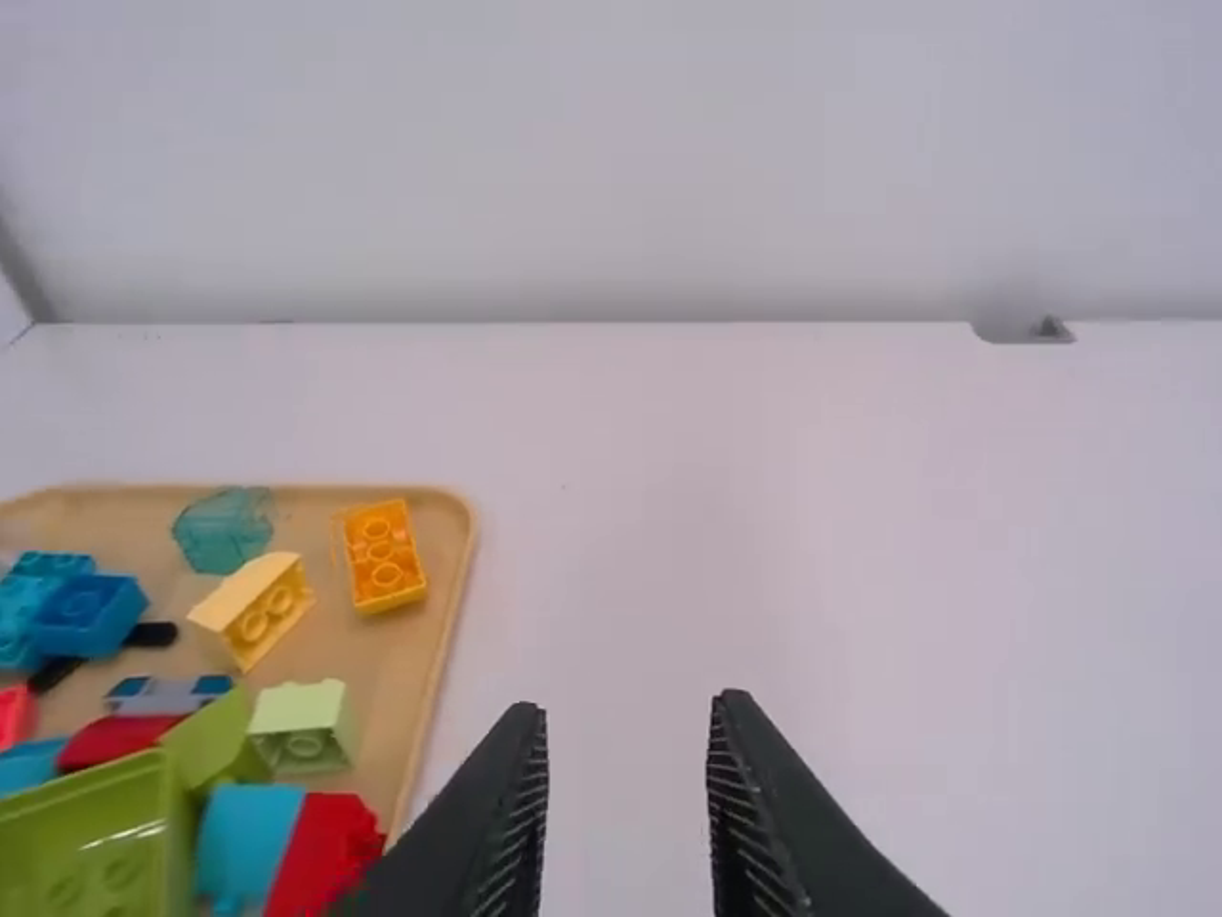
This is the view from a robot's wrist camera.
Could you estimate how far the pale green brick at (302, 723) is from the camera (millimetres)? About 271 mm.
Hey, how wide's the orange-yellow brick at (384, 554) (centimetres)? About 3.2 cm across.
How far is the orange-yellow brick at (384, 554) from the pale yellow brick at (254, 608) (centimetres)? It comes to 5.9 cm.
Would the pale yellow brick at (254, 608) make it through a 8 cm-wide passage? Yes.
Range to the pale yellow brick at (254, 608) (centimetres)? Approximately 32.4 cm.
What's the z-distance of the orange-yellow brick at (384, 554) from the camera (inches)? 13.8 in from the camera.
